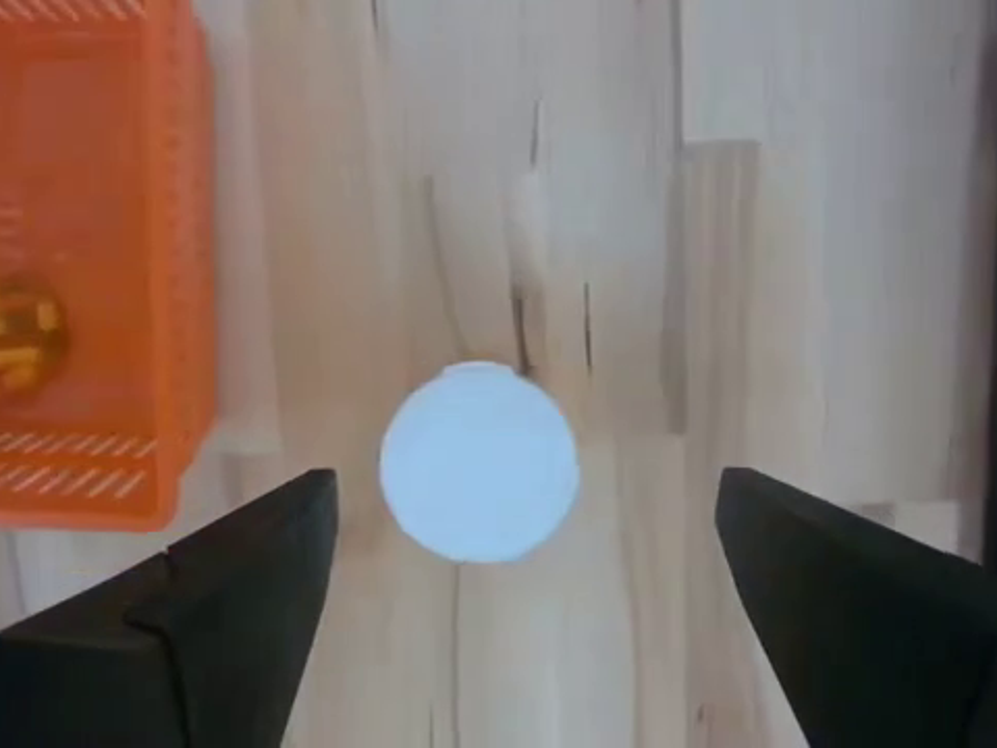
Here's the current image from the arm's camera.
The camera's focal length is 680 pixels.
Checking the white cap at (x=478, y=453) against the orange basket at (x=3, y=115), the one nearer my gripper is the white cap.
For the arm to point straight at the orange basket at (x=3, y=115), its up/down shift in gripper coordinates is 5.9 cm up.
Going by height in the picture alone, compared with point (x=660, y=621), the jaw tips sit higher.
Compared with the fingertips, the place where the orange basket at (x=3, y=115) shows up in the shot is higher.
